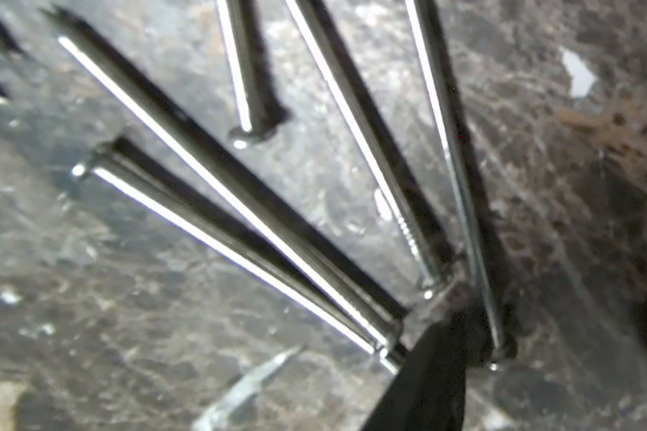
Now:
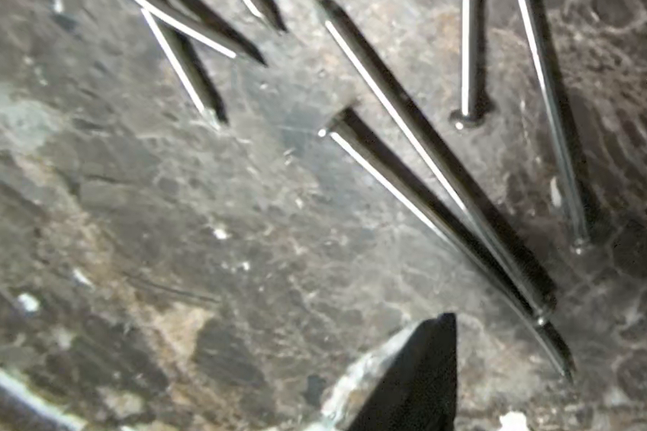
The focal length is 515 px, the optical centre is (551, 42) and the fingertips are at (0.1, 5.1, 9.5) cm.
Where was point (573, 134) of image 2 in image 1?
[386, 136]
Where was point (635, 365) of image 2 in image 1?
[512, 383]
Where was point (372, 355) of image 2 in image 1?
[216, 408]
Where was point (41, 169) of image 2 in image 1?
out of view
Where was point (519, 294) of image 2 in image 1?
[358, 323]
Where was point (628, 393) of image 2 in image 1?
[509, 413]
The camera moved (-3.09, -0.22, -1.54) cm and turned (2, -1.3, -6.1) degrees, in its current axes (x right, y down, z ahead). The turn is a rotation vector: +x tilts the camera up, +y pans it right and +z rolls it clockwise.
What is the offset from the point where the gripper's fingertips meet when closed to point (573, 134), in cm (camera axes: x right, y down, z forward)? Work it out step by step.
Same point in image 1: (386, 136)
Lens distortion: small
Without the rotation = (386, 136) rotated by (-2, 1.3, 6.1) degrees = (388, 136)
Shift in x = 388 - 573 = -185 px
Pixels from centre = 388 - 551 = -163 px
Depth = (focal length * move right - pixels from centre * move ahead) / shift = (515 * (-3.09) - (-163) * (-1.54)) / (-185) = (-1591.35 - 251.02) / (-185) = -1842.37 / (-185) = 10.0 cm
Right of the camera ~ 0.4 cm
Down from the camera ~ 1.6 cm
Offset = (right, down, depth) - fingertips = (0.4, 1.6, 10.0) - (0.1, 5.1, 9.5) = (0.3, -3.5, 0.5) cm
Would the fingertips close on that exact spot? no
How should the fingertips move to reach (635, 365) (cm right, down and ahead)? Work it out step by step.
Same point in image 1: (512, 383)
Lens distortion: small
Without the rotation = (512, 383) rotated by (-2, 1.3, 6.1) degrees = (485, 403)
Shift in x = 485 - 635 = -150 px
Pixels from centre = 485 - 551 = -66 px
Depth = (focal length * move right - pixels from centre * move ahead) / shift = (515 * (-3.09) - (-66) * (-1.54)) / (-150) = (-1591.35 - 101.64) / (-150) = -1692.99 / (-150) = 11.3 cm
Right of the camera ~ 1.8 cm
Down from the camera ~ 6.6 cm
Offset = (right, down, depth) - fingertips = (1.8, 6.6, 11.3) - (0.1, 5.1, 9.5) = (1.7, 1.5, 1.8) cm
Would the fingertips close on that exact spot? no
